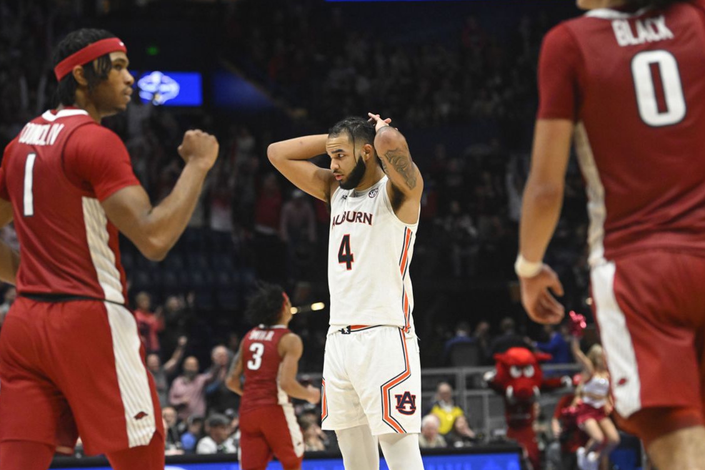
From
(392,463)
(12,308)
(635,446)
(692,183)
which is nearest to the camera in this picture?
(692,183)

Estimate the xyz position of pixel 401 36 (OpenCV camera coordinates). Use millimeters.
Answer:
(1145, -4636, 24659)

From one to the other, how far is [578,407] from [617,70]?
9.75 meters

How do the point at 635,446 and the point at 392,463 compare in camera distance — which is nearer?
the point at 392,463

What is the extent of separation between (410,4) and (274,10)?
10.9 feet

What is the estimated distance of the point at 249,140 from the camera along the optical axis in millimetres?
19687

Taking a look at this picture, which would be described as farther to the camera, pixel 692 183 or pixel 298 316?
pixel 298 316

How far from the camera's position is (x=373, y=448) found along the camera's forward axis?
19.3ft

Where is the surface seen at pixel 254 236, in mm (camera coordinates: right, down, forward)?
(-1696, 22, 18358)

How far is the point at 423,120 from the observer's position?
21.6 m

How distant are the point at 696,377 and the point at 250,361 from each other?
6368mm

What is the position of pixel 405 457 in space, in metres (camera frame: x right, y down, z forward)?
(0.28, 1.19, 5.62)

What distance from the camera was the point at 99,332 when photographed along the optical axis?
3912 mm

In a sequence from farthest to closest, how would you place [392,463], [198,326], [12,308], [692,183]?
[198,326] > [392,463] > [12,308] > [692,183]

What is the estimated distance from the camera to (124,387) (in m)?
3.92

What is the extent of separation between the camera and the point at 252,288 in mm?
17609

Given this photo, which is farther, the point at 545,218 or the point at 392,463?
the point at 392,463

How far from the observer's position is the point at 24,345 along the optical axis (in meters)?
3.91

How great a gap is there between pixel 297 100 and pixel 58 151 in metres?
18.1

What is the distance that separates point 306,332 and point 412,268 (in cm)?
286

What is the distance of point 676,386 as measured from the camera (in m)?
2.90

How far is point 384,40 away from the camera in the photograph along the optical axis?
24569 mm

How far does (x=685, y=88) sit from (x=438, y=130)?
18.3 meters
